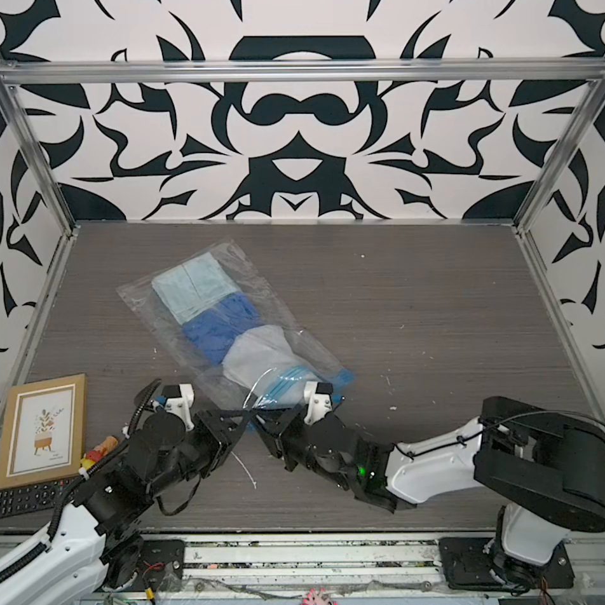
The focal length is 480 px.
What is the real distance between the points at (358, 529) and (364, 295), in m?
0.490
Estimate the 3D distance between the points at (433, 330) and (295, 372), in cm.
37.7
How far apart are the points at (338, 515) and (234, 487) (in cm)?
18.1
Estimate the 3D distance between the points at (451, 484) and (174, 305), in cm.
66.1
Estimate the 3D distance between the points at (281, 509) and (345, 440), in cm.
25.9
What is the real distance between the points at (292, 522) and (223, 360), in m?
0.306
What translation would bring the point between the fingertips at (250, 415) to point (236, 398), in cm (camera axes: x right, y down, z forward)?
-2.3, -2.8, 0.7
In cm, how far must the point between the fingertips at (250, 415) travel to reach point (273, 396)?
5.1
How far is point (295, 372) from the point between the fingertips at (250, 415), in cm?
10.7
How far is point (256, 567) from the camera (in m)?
0.768
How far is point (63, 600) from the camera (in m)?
0.589
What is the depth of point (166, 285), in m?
1.066
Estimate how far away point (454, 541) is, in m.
0.772
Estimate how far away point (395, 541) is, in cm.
78.5
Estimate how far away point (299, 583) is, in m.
0.746
